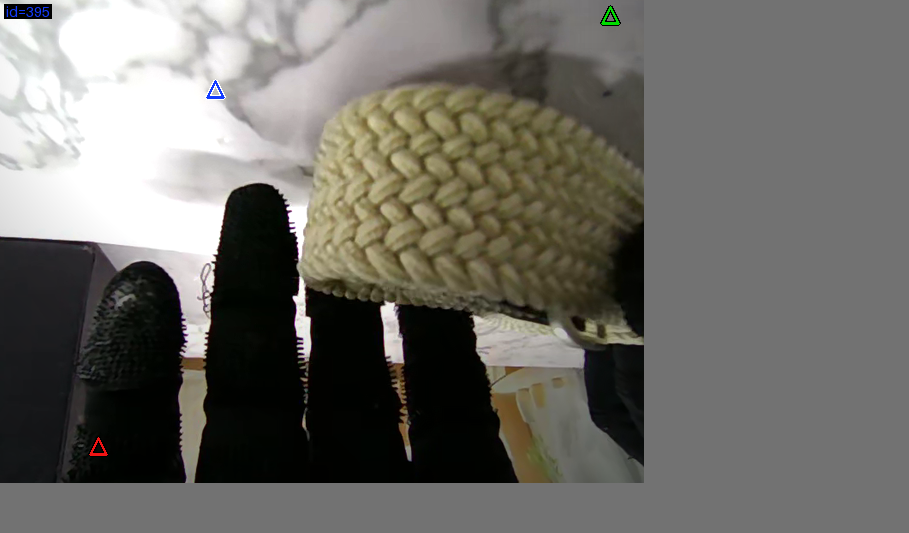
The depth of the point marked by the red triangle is 9.5 cm.
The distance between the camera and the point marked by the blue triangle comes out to 9.1 cm.
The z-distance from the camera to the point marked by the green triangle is 7.2 cm.
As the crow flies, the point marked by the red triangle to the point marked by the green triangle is 12.1 cm.
